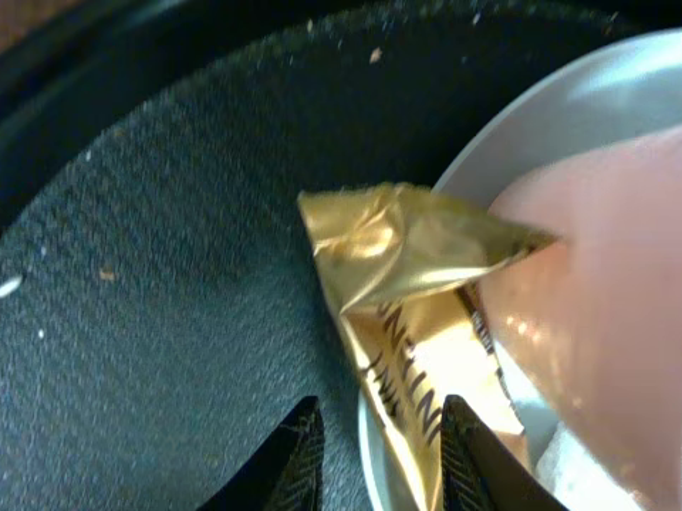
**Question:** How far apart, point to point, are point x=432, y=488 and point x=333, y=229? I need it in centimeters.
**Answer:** roughly 6.7 cm

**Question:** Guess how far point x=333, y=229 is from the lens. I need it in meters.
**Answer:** Point x=333, y=229 sits about 0.090 m away.

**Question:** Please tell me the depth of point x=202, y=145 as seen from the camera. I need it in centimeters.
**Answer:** 11.6 cm.

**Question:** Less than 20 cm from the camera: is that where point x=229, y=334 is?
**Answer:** yes

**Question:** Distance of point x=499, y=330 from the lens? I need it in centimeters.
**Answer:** Somewhere near 10.5 cm.

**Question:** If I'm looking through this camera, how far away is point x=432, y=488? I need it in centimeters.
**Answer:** I'd estimate 10.7 cm.

